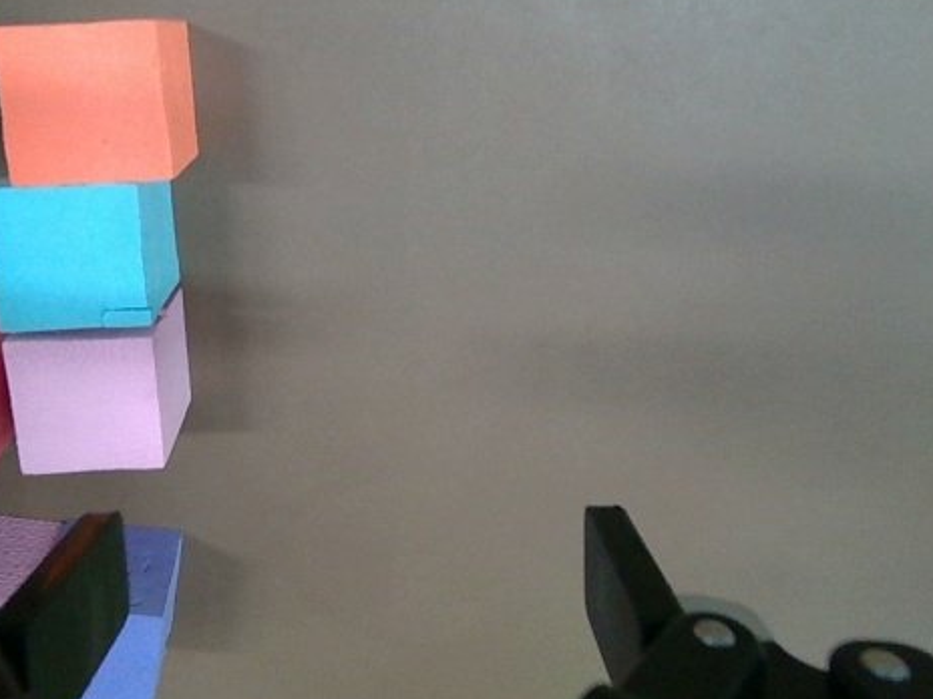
From the end effector fingertips to the purple block at (97,396) it is 18.9 cm.
To face the light blue cube at (79,256) head-on, the arm should shift in its camera frame up.
The straight-line distance between the gripper tips and the orange block at (93,95) is 19.8 cm.
Compared with the fingertips, the light blue cube at (79,256) sits off to the side by 11.6 cm left.
